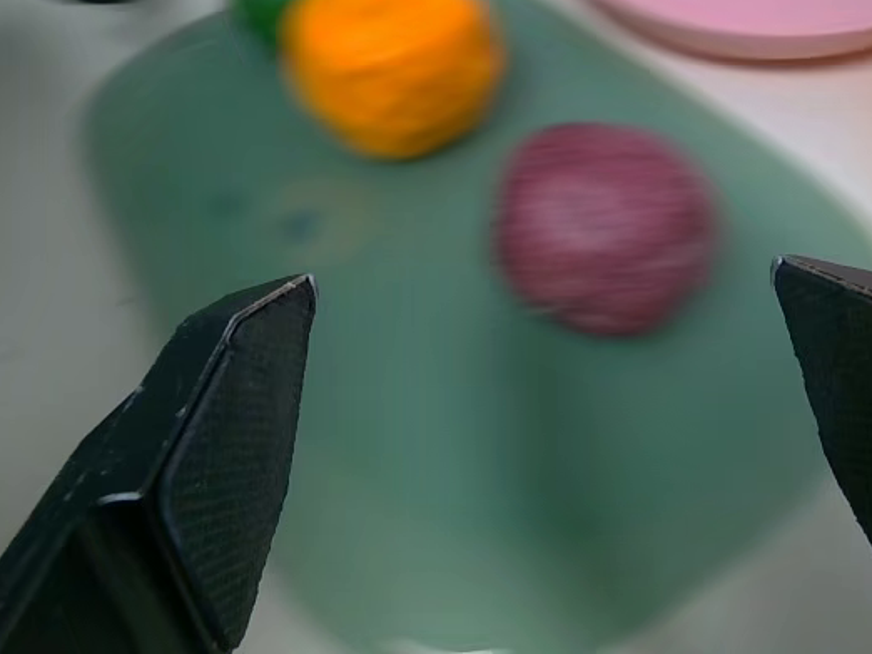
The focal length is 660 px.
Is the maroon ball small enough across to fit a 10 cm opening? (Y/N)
Y
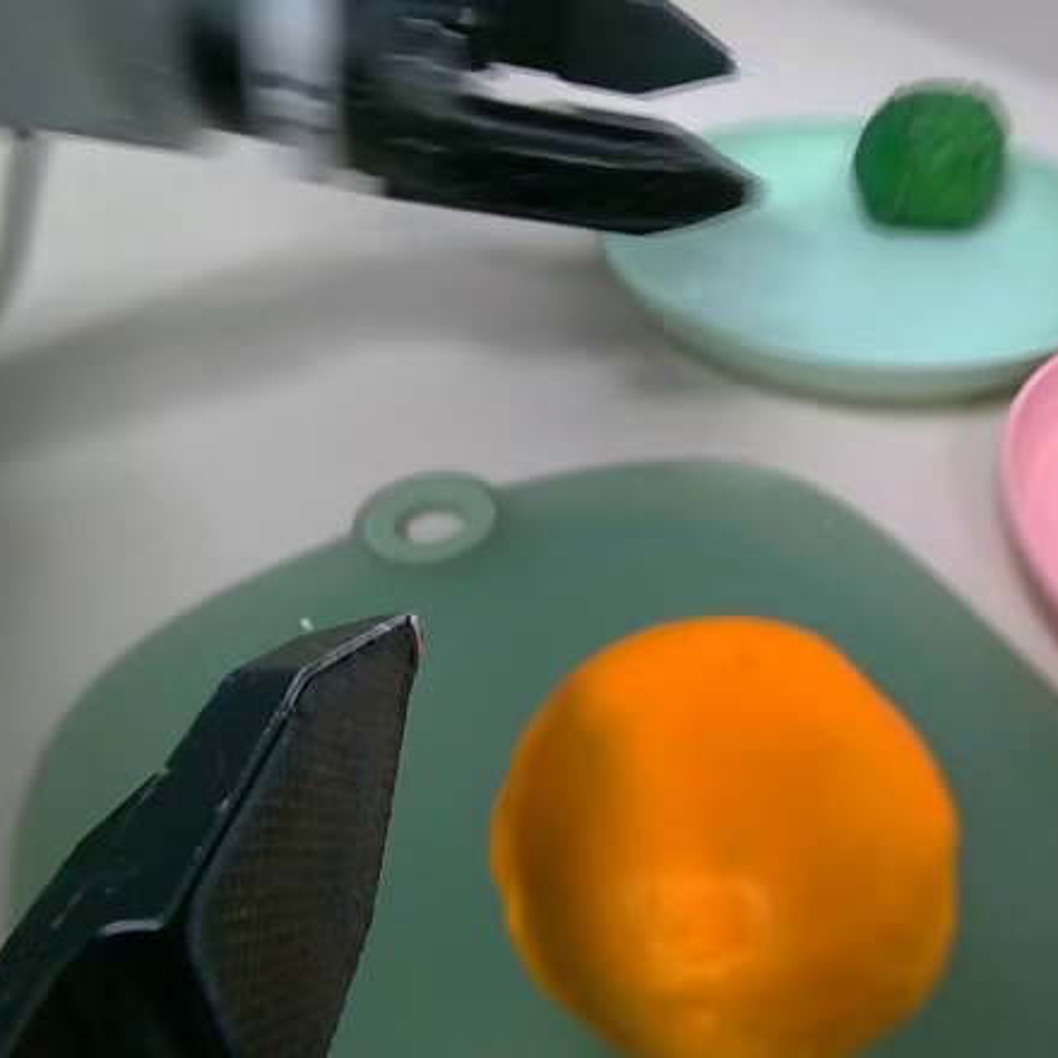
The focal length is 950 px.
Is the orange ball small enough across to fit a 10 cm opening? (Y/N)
Y
